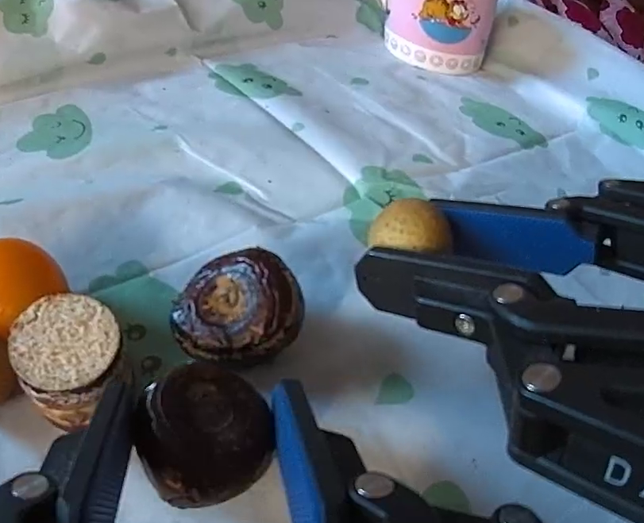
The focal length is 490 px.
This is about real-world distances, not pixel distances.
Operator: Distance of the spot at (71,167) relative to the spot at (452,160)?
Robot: Best guess: 19.8 cm.
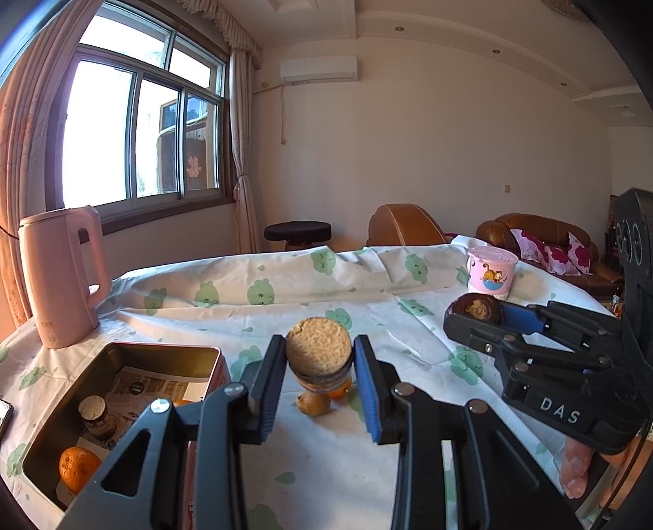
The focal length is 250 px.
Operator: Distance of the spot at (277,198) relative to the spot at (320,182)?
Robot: Best guess: 47.1 cm.
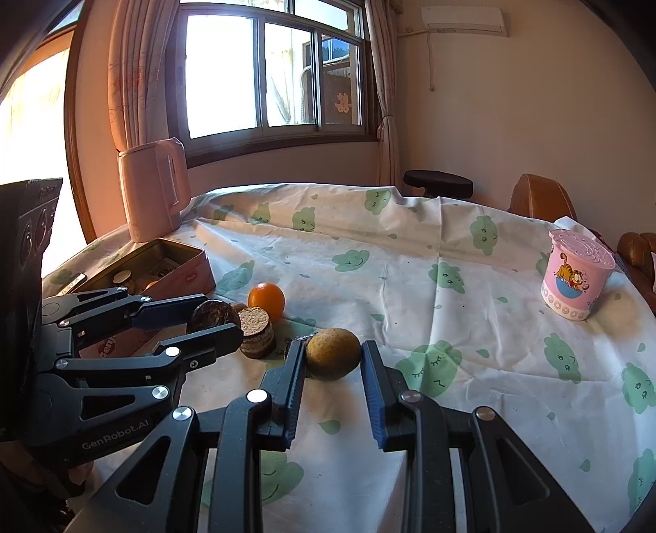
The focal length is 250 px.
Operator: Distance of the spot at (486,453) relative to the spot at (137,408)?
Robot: Best guess: 11.3 cm.
